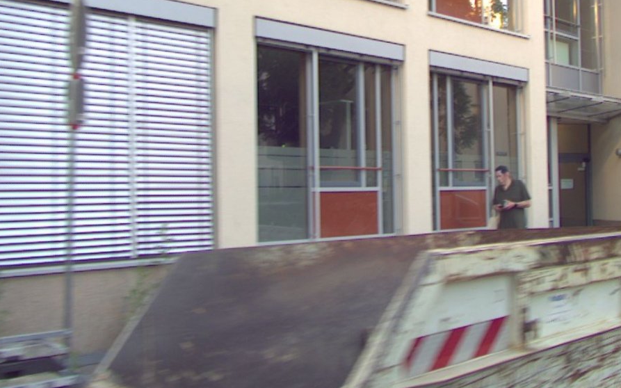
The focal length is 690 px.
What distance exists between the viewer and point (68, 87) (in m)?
6.61

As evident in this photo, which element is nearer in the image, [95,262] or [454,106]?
[95,262]

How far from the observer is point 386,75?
9.81 metres

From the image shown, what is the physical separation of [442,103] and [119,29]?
17.8 feet

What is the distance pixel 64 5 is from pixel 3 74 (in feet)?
2.89

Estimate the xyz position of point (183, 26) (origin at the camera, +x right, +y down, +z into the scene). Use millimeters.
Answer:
(-1364, -1742, 7414)

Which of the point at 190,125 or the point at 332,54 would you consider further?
the point at 332,54

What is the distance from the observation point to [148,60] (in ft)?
23.4

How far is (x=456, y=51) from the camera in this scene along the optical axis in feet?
34.0

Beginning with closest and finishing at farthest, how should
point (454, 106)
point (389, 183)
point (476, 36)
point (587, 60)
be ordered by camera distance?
point (389, 183) < point (476, 36) < point (454, 106) < point (587, 60)

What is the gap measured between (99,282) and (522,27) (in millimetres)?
8399

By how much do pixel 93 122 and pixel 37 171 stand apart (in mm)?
730

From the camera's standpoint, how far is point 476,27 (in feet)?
35.0

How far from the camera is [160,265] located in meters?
7.14

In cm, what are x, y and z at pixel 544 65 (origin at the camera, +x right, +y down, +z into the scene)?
(403, -212, 1186)

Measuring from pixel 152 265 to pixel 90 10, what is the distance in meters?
2.53

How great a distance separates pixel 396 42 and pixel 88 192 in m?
4.79

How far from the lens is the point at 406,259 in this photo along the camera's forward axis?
523 cm

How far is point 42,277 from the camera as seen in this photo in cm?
638

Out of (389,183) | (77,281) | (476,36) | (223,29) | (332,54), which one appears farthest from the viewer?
(476,36)

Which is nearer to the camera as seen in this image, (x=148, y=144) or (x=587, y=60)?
(x=148, y=144)

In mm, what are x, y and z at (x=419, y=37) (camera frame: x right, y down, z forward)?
(1557, -2139, 9789)

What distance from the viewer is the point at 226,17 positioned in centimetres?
772
